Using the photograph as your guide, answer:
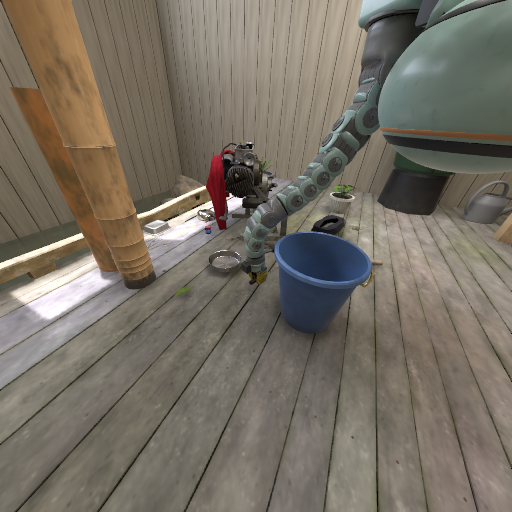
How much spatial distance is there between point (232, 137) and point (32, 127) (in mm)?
2174

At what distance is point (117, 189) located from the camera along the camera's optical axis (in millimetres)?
604

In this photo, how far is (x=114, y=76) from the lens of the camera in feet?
6.376

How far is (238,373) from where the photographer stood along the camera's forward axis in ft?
1.808

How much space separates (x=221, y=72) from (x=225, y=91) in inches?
6.43

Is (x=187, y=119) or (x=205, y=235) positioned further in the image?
(x=187, y=119)

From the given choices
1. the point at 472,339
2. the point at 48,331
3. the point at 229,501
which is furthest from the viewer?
the point at 472,339

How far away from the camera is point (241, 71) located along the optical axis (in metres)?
2.054

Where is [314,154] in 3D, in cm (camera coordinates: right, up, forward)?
(62.5, 108.4, 213.4)

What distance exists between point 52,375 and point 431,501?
2.926 feet

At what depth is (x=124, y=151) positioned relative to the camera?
2.216 meters

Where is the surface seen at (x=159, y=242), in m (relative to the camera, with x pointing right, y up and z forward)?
(-0.528, 0.074, 1.093)

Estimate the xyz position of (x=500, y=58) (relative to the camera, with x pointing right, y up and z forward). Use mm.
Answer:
(280, 226, 229)

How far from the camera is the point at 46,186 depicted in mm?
1731

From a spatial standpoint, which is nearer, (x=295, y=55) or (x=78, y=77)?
(x=78, y=77)

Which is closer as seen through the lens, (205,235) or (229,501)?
(229,501)

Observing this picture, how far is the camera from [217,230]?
1.241 m

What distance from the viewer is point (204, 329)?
2.165 ft

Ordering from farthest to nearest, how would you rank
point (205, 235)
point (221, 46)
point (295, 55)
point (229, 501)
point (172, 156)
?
point (172, 156), point (221, 46), point (295, 55), point (205, 235), point (229, 501)

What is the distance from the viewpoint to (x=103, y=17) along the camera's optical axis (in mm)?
1754

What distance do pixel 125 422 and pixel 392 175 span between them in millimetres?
2196

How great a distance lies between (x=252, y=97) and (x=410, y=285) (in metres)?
2.314

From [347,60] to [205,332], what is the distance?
235.3 centimetres
